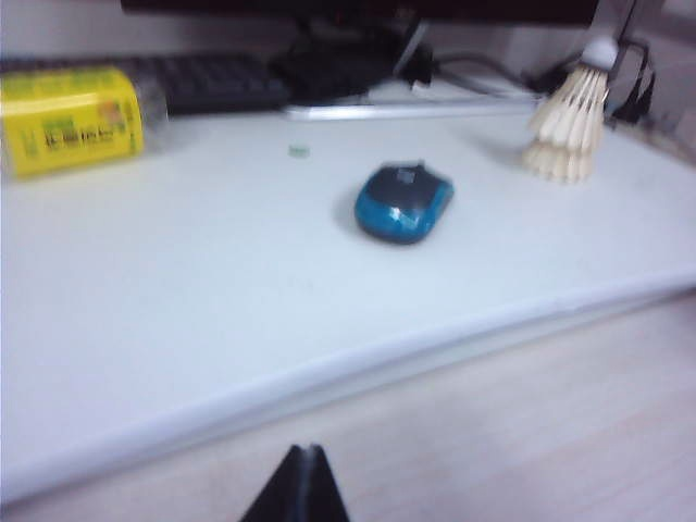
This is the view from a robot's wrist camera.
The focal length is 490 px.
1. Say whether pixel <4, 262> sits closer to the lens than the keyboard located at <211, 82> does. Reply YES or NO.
YES
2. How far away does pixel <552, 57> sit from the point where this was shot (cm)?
78.1cm
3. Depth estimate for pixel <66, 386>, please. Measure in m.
0.206m
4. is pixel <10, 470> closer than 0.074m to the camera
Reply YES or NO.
NO
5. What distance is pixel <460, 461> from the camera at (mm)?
263mm
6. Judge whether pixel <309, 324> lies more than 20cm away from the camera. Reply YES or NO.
YES
